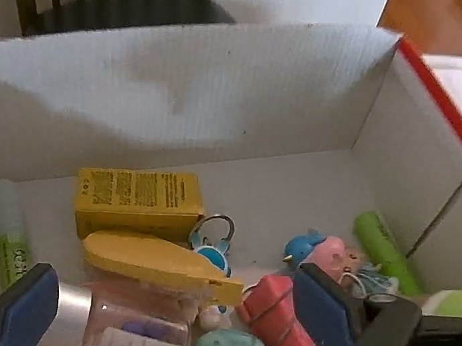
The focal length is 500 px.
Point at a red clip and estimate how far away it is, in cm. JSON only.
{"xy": [276, 322], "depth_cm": 24.6}
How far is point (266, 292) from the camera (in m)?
0.254
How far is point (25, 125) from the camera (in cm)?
28.2
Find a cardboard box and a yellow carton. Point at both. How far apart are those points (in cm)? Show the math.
Cardboard box: pixel (162, 107), depth ≈ 29.8 cm
Yellow carton: pixel (138, 200), depth ≈ 27.8 cm
Gap across the image ≈ 5.5 cm
Depth gap = 29.8 - 27.8 = 2.0 cm
Distance = √(gap across the image² + depth gap²) = √(5.5² + 2.0²) = 5.9 cm
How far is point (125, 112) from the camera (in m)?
0.293
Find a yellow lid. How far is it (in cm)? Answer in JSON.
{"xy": [137, 257], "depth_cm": 24.3}
